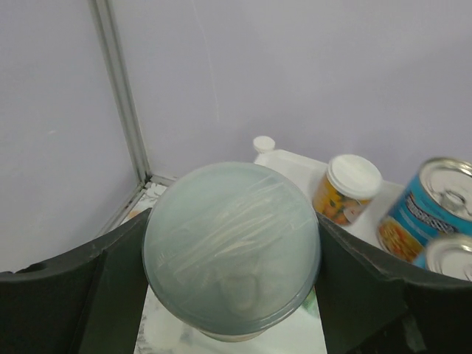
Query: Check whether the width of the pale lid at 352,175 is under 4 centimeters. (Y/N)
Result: N
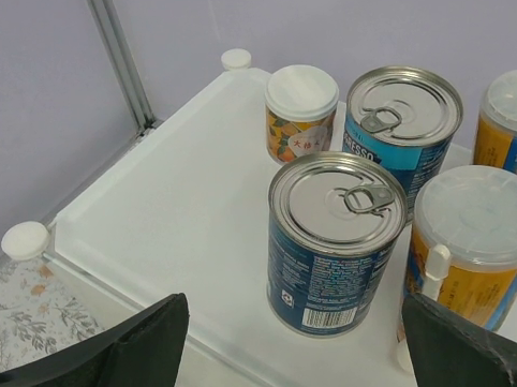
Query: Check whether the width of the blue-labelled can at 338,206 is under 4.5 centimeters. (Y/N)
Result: N
